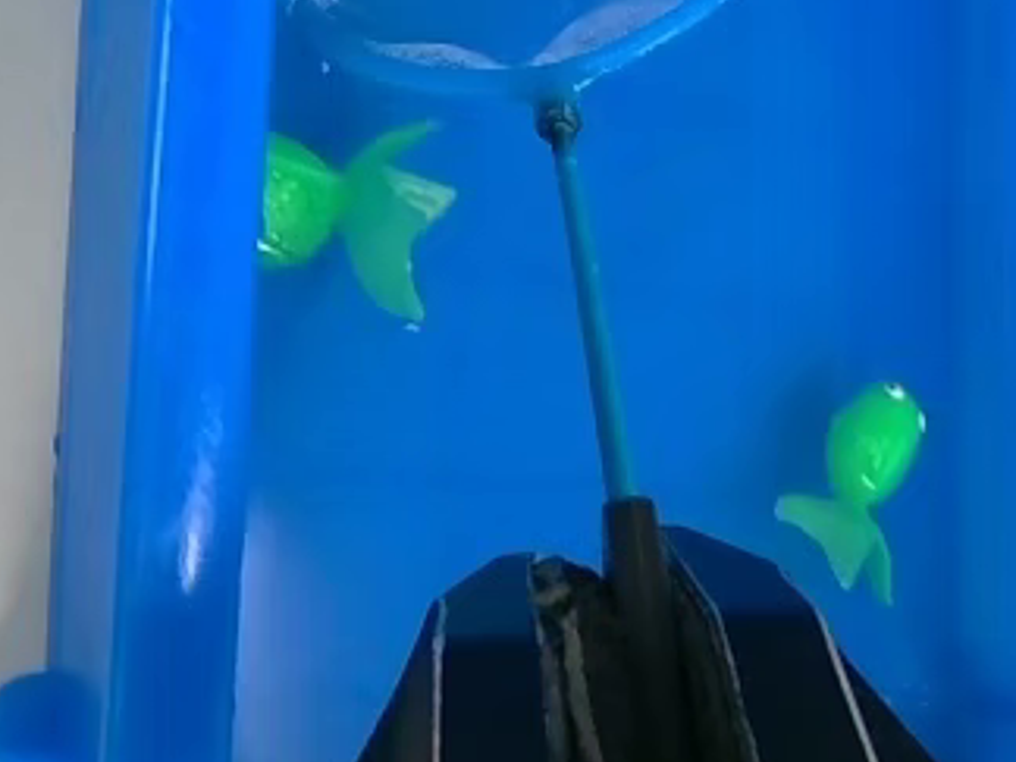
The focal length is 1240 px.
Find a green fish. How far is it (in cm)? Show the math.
Position in the image: (879, 428)
Edge pixels: (830, 564), (867, 389)
Size in pixels = √((867 − 830)² + (564 − 389)²) = 179 px
Actual size ≈ 3.2 cm
Distance = focal length × actual size / size in pixels = 1240 × 3.2 / 179 = 22.2 cm
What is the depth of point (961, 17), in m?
0.247
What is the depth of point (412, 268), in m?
0.181
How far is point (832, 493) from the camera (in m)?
0.223
